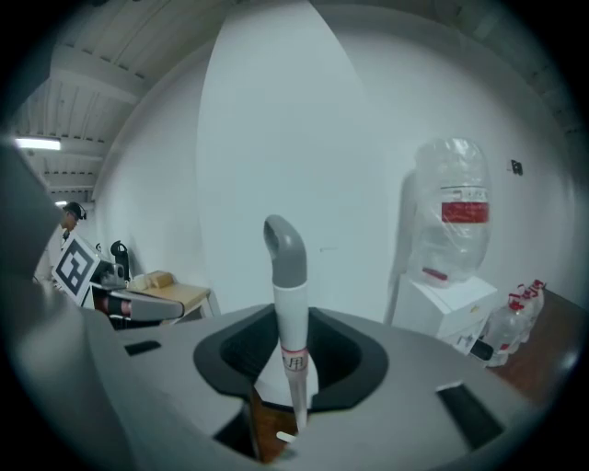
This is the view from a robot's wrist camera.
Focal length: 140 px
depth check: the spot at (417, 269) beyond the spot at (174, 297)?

No.

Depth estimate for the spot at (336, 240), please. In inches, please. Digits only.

12.5

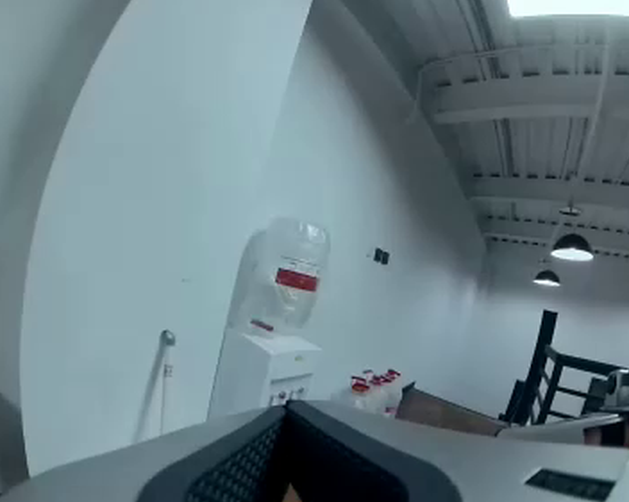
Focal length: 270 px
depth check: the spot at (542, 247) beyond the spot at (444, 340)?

Yes.

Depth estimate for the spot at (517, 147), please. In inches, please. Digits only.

119.5

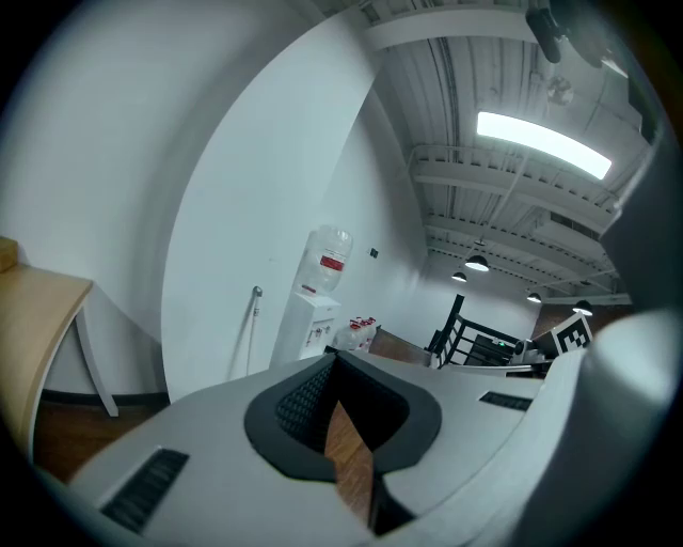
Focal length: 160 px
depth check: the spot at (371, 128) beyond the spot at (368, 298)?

No.

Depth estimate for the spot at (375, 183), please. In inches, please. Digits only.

62.2

